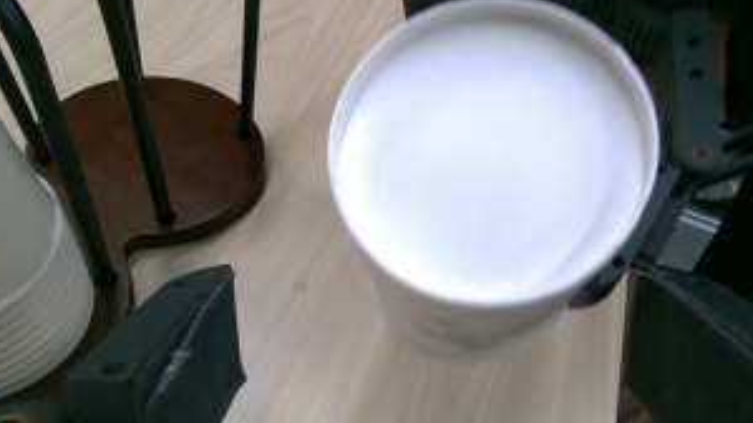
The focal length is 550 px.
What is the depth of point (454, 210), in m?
0.091
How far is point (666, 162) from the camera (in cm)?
14.2
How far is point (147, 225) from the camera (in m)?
0.236
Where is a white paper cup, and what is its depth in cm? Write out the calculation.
Position in the image: (492, 137)
Edge pixels: (353, 237), (645, 91)
Size in the image = √((645 - 353)² + (237 - 91)²) = 326 px
Real size ≈ 5.3 cm
Depth = focal length × real size / size in the image = 550 × 5.3 / 326 = 8.9 cm
